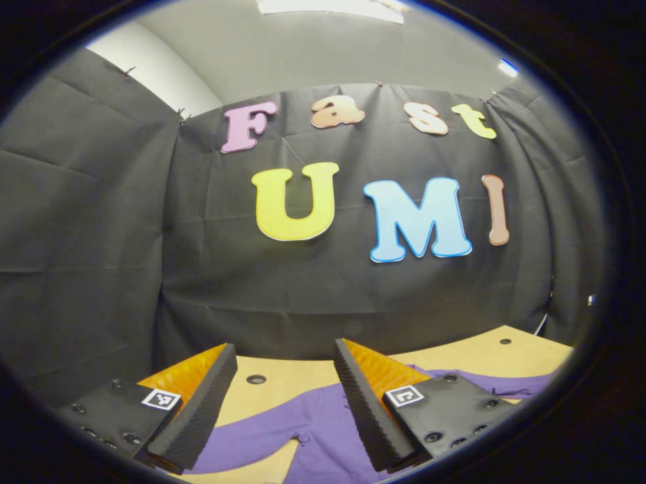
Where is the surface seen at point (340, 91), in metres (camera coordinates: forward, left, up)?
(0.992, -0.159, 1.016)

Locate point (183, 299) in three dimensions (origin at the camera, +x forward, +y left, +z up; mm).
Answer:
(775, 608, -294)

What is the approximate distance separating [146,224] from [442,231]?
1.300m

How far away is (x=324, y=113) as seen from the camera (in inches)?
37.74

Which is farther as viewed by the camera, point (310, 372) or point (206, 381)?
point (310, 372)

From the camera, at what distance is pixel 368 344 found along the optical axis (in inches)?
26.95

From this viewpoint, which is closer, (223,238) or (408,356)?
(408,356)

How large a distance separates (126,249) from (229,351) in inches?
36.62

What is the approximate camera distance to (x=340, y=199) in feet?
2.650

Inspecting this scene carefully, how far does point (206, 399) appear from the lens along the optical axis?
0.208 ft

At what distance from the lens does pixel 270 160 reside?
89.7cm

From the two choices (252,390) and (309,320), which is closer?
(252,390)

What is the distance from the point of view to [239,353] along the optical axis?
70.3 cm

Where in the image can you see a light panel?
[330, 7]

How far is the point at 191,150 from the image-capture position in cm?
98.1

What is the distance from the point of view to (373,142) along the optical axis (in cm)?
86.6

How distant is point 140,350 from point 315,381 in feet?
2.546
